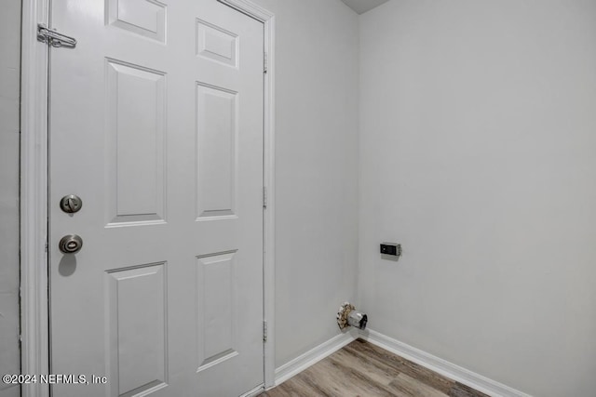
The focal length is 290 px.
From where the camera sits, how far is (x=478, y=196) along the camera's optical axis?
169 centimetres

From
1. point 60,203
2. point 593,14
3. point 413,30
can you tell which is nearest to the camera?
point 60,203

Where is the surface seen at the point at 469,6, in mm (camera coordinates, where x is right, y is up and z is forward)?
(1030, 1150, 1718)

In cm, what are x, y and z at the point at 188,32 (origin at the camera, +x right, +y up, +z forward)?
(-51, 78, 134)

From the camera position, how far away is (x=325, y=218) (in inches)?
79.6

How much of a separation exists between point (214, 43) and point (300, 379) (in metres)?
1.95

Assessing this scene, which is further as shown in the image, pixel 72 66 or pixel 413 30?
pixel 413 30

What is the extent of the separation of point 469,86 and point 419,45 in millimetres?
478

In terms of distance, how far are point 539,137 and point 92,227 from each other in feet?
6.98

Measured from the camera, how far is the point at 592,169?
1358 mm

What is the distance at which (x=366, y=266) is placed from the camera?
2.24m

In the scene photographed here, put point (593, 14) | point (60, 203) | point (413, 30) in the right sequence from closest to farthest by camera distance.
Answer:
1. point (60, 203)
2. point (593, 14)
3. point (413, 30)

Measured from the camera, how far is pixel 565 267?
1.43 meters

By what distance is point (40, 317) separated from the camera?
1.00 meters

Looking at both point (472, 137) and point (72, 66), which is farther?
point (472, 137)

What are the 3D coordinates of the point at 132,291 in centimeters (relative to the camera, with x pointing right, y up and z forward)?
(-69, -39, 119)

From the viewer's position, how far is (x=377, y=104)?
216cm

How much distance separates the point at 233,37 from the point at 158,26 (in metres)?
0.38

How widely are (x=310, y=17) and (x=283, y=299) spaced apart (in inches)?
72.3

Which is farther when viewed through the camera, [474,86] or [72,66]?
[474,86]

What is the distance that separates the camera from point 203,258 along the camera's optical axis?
1.42 m

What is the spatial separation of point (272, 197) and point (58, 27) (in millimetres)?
1137

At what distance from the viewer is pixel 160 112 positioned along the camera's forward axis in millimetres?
1258
